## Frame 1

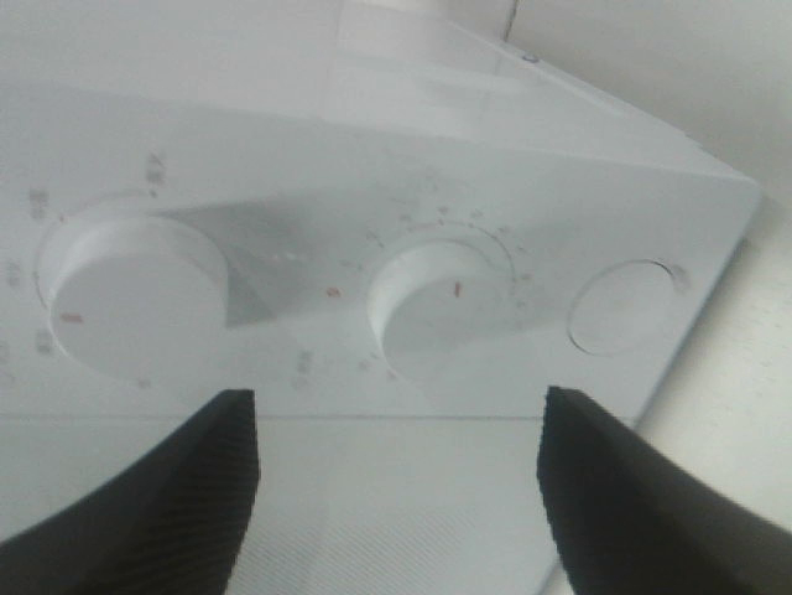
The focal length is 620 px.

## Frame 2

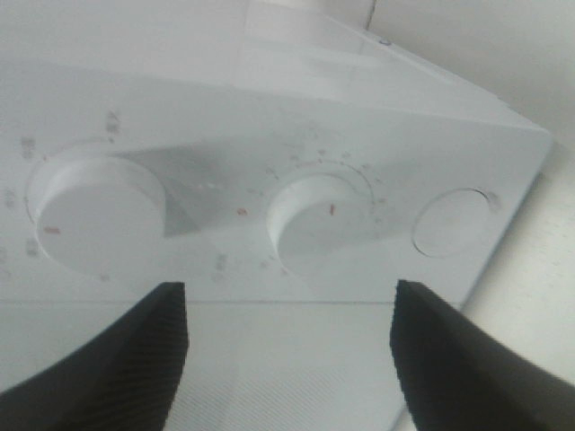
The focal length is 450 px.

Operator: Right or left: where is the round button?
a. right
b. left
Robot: b
